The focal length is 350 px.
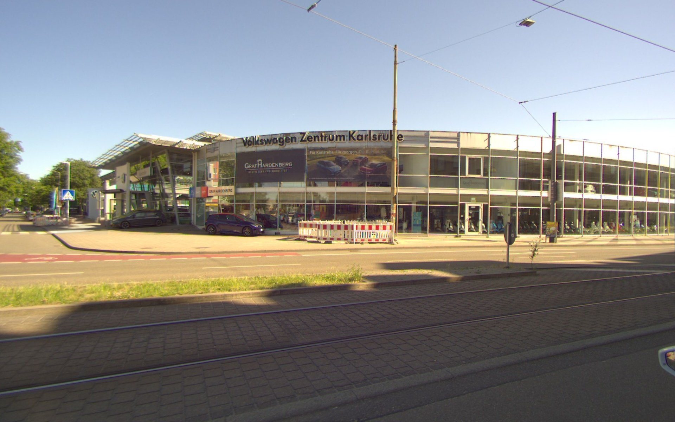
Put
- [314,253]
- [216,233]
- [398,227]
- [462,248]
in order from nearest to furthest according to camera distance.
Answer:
[314,253]
[462,248]
[216,233]
[398,227]

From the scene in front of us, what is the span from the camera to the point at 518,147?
25924 millimetres

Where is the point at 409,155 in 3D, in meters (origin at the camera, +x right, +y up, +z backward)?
(5.09, 4.07, -25.26)

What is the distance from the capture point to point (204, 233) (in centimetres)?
2261

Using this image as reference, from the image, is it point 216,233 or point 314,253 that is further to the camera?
point 216,233

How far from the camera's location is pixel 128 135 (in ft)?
92.8

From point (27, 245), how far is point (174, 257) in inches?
344

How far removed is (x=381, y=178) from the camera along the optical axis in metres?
24.1

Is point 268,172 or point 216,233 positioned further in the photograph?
point 268,172

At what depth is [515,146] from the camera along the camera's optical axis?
81.9 ft

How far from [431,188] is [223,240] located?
14.2 meters

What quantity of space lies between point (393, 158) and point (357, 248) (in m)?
9.54

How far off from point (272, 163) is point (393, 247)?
13.3 meters

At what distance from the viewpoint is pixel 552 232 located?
845 inches

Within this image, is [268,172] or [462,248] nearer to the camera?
[462,248]

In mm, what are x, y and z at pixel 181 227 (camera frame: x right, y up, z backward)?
(-13164, -1079, -28718)

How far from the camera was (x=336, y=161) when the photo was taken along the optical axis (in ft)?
80.4

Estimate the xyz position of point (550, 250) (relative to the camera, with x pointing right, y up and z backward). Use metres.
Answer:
(9.12, -1.54, -14.97)

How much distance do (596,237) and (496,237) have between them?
7.31 m

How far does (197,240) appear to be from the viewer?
61.1ft

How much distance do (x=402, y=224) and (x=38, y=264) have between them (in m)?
20.3

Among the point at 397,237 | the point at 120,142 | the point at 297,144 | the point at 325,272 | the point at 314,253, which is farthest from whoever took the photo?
the point at 120,142

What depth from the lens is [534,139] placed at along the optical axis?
25390 millimetres
